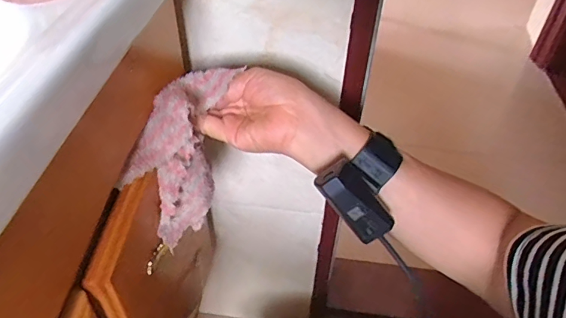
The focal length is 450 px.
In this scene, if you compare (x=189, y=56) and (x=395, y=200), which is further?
(x=189, y=56)

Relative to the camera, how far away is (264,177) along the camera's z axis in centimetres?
65.6

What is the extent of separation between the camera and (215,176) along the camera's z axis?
67.0 centimetres

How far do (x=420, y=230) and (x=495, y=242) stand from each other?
62 mm

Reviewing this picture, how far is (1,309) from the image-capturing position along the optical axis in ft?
0.88

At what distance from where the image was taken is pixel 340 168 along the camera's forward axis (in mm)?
395

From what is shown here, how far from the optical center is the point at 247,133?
40.6 cm

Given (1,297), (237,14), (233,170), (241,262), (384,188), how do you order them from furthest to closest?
(241,262), (233,170), (237,14), (384,188), (1,297)

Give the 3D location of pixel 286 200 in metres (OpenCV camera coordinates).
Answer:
(0.005, 0.062, 0.673)

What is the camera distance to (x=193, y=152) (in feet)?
1.33

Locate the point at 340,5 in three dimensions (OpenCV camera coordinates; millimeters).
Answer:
(58, -156, 461)

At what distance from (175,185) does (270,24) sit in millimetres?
210

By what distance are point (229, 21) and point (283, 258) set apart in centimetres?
46.0

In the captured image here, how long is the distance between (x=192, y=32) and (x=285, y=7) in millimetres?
106

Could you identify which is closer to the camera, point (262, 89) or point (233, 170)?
point (262, 89)

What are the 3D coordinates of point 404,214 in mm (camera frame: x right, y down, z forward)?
(106, 49, 403)

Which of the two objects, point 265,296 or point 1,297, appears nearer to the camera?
point 1,297

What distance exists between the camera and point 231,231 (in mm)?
746

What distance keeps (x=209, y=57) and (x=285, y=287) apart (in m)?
0.53

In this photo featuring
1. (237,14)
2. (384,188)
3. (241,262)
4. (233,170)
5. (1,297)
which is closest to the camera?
(1,297)

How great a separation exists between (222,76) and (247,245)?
1.399 ft

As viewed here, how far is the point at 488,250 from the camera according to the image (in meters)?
0.40

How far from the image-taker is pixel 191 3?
469mm
